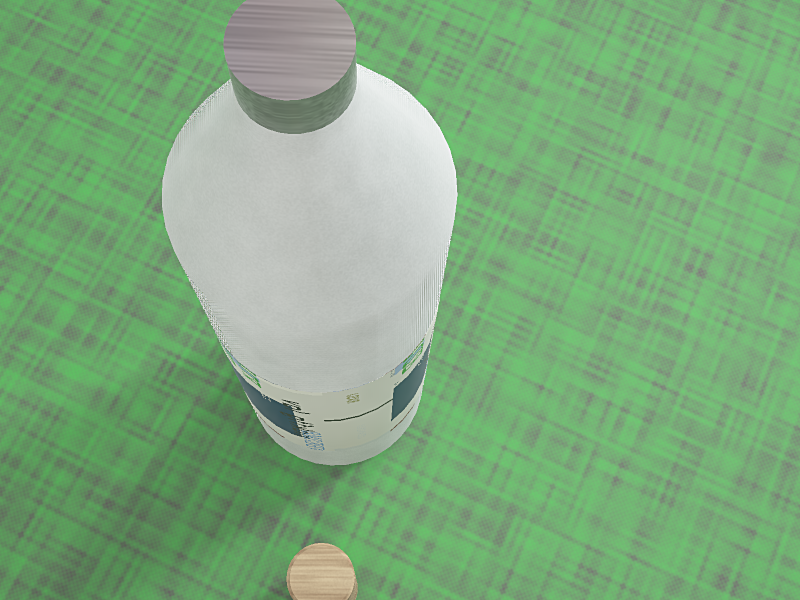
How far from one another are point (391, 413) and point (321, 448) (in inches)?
1.89

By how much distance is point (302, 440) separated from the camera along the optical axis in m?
0.463

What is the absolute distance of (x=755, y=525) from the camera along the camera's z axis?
1.676ft

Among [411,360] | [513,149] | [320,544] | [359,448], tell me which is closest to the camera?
[411,360]

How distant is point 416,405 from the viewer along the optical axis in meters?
0.503

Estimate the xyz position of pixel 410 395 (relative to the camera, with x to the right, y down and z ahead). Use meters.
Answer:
(0.005, 0.041, 0.448)

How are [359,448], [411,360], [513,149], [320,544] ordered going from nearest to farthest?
[411,360]
[320,544]
[359,448]
[513,149]

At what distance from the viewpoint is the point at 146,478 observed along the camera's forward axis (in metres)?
0.511

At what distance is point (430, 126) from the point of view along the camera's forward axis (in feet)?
1.005

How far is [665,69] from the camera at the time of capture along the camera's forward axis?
23.30 inches

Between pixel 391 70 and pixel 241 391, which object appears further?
pixel 391 70

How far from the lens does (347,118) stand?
0.822 ft

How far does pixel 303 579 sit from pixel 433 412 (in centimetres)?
13.3

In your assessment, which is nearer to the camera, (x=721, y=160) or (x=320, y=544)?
(x=320, y=544)

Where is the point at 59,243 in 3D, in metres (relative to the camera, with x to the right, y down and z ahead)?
(-0.181, -0.030, 0.549)

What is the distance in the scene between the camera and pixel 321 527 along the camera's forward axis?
1.658 feet

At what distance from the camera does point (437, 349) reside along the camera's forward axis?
536mm

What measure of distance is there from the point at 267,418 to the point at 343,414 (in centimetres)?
6.3

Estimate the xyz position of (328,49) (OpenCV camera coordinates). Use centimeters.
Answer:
(-1.6, -5.7, 23.4)

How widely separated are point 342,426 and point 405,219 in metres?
0.162

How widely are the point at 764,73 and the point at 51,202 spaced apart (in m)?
0.405

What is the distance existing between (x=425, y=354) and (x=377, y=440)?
3.24 inches

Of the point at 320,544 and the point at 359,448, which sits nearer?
the point at 320,544
